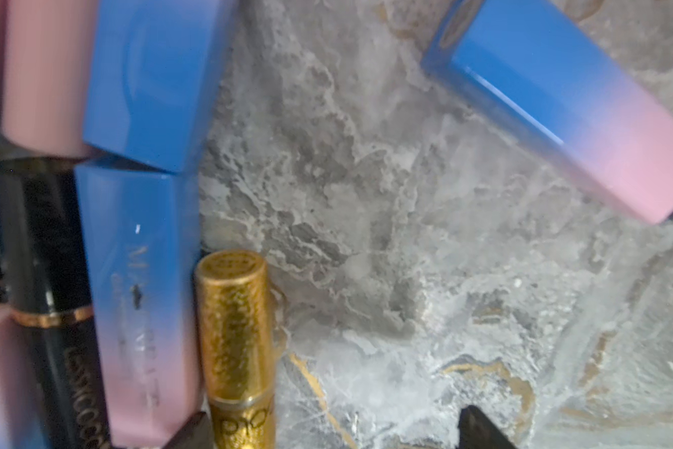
Operator: Suppose the black lipstick seen at (58, 339) stays put and the lone blue-and-pink lipstick seen at (565, 91) is blown toward it. Would the lone blue-and-pink lipstick seen at (565, 91) drift to the right in the photo? Return JSON.
Robot: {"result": "no"}
Operator: Relative to the lone blue-and-pink lipstick seen at (565, 91), is the camera's pointing error a rightward one? Return JSON.
Robot: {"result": "no"}
Operator: Reading the image line by line, starting at the top like a page of text, which of the lone blue-and-pink lipstick seen at (565, 91) or the gold lipstick seen at (238, 366) comes earlier? Return JSON.
Robot: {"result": "the lone blue-and-pink lipstick"}
Operator: In a per-half count of items, which half's total, right or left, does the black lipstick seen at (58, 339) add to? Return JSON.
Robot: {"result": "left"}
Operator: If you scatter-plot the objects' pixel coordinates on matplotlib's default y-up axes without inverting them, which of the gold lipstick seen at (238, 366) or the lone blue-and-pink lipstick seen at (565, 91) is plotted lower? Return JSON.
Robot: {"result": "the lone blue-and-pink lipstick"}
